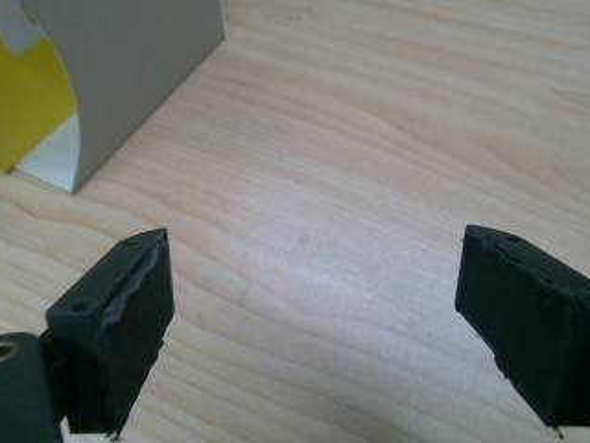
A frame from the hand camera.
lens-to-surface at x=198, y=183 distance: 7.4 inches
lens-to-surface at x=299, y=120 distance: 8.2 inches
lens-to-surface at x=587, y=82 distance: 8.6 inches
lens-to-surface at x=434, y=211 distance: 6.9 inches
